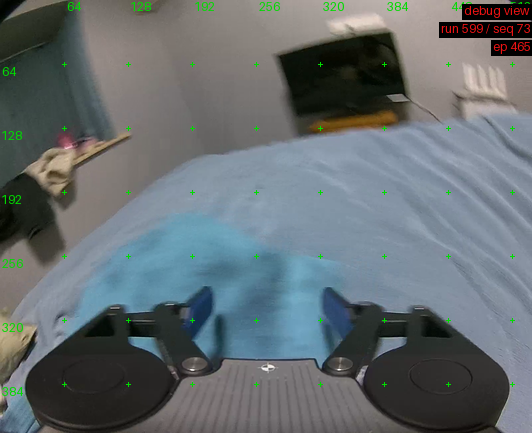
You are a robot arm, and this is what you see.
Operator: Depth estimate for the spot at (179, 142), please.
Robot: 212.9 centimetres
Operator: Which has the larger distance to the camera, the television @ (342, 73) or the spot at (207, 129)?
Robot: The spot at (207, 129)
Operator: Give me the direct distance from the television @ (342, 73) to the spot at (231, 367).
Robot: 162.7 centimetres
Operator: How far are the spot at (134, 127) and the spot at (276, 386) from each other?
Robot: 229.6 centimetres
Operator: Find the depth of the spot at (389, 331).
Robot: 8.4 centimetres
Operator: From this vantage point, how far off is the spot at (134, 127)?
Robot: 177.2 centimetres
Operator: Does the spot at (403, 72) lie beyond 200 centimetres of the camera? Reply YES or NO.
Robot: NO
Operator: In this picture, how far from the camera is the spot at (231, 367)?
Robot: 5.5 centimetres
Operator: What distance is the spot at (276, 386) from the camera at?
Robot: 5.0 centimetres
